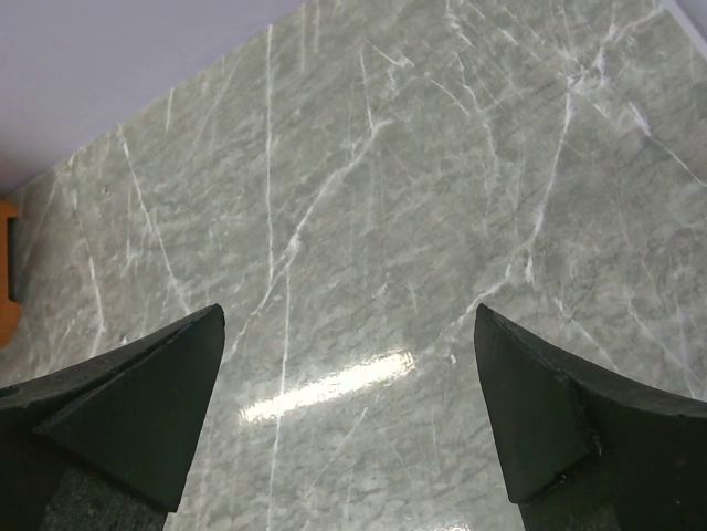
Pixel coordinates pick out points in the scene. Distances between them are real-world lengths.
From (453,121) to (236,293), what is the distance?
0.874 ft

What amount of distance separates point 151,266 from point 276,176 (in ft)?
0.59

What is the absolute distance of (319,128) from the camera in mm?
444

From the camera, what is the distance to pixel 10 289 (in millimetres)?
577

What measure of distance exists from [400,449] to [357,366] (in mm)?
75

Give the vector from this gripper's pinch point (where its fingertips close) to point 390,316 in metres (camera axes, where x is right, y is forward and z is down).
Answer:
(0.029, 0.224, 0.027)

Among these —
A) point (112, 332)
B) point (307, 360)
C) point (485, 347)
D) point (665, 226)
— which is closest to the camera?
point (485, 347)

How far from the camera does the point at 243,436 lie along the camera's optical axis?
40.1cm

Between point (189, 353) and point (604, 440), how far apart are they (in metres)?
0.10

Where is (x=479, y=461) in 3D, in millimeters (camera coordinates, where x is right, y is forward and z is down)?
(88, 323, 148)

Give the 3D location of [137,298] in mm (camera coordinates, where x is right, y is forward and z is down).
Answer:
(-254, 487, 39)

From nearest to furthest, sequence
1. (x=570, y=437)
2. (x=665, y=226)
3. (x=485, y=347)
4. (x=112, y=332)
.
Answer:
(x=570, y=437), (x=485, y=347), (x=665, y=226), (x=112, y=332)

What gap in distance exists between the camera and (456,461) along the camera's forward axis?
12.94 inches

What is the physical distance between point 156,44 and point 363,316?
39.4cm

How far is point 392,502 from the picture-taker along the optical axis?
339mm

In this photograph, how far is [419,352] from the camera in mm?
357

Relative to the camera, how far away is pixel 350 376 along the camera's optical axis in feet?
1.23

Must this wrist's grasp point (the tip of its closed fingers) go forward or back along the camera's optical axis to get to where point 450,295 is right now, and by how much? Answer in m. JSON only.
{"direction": "forward", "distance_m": 0.209}

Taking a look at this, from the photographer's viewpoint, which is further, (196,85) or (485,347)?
(196,85)

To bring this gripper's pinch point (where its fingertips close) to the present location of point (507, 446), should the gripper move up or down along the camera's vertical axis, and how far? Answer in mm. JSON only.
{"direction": "down", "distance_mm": 30}

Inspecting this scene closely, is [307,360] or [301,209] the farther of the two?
[301,209]

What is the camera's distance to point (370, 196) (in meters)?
0.41

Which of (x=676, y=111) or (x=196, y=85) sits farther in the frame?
(x=196, y=85)

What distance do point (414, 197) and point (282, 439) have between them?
24.6cm

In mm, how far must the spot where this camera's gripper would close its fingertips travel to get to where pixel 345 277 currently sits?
249

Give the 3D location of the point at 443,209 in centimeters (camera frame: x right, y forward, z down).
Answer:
(7.0, 37.6, -4.6)

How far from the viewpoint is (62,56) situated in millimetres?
473
